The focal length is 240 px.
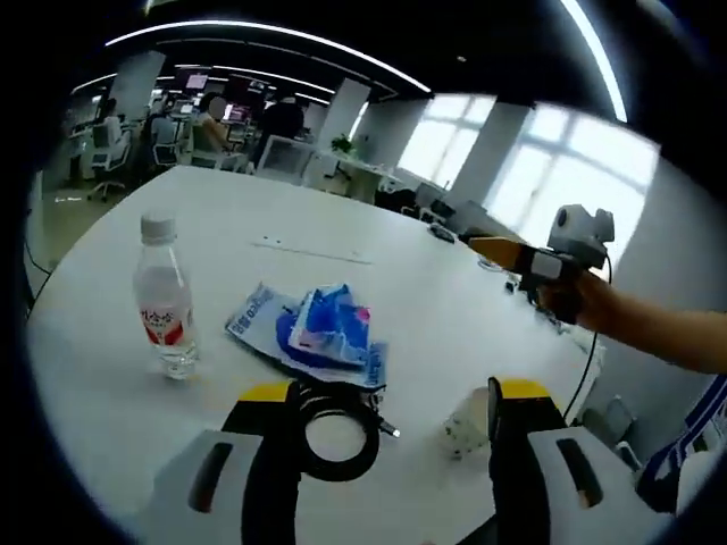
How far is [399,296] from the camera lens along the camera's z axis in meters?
0.53

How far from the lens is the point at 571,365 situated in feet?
2.04

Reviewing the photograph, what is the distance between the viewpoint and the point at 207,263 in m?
0.34

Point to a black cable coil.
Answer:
(334, 422)

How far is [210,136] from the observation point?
1522mm

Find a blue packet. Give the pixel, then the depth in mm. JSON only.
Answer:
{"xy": [327, 332], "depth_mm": 289}

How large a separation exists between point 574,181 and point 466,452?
8.840ft

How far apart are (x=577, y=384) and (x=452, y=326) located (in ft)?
1.67

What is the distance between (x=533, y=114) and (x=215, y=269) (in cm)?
342.7

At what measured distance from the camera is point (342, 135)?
3.26 meters

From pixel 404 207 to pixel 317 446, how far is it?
265.7 cm

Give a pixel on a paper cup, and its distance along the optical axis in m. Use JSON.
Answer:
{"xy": [467, 422], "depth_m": 0.213}

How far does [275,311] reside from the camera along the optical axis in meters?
0.32

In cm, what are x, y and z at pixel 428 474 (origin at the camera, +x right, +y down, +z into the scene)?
(4.9, 22.6, 20.9)

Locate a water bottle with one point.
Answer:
(163,307)

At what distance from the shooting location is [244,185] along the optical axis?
0.72 metres

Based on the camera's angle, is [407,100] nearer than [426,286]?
No

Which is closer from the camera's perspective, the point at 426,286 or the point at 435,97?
the point at 426,286

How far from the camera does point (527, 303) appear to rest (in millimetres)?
952

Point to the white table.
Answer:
[114, 375]

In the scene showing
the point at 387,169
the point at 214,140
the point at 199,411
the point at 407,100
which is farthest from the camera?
the point at 407,100

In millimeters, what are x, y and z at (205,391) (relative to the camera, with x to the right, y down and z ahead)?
(-194, 119, 181)
